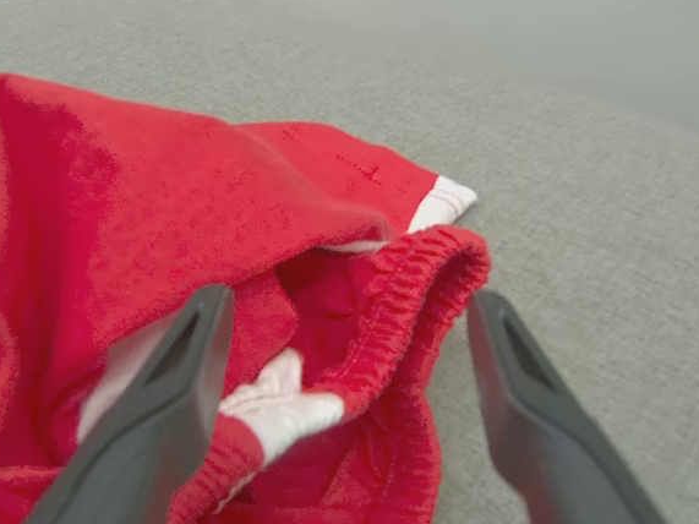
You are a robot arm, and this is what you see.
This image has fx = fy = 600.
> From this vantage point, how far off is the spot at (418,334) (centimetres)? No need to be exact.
16 centimetres
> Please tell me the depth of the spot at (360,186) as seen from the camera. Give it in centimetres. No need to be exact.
23 centimetres
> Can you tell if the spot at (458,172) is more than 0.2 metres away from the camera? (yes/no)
Yes
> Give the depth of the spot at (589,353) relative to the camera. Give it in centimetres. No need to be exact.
19 centimetres
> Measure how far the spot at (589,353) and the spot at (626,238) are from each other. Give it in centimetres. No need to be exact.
6 centimetres
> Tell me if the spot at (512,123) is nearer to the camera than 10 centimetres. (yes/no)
No
